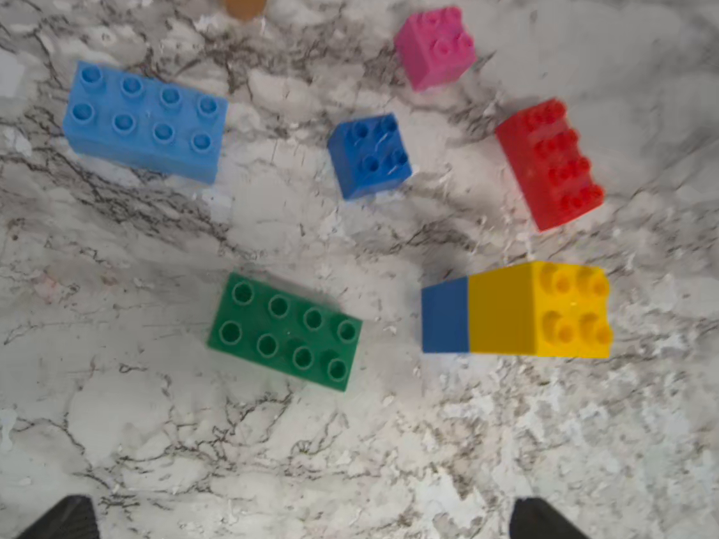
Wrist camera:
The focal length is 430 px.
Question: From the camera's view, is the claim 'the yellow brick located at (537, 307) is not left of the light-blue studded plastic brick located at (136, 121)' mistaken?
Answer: No.

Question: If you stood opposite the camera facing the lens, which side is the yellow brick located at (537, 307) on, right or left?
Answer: Left.

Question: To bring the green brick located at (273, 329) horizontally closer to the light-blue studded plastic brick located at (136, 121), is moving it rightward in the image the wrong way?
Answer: Yes.

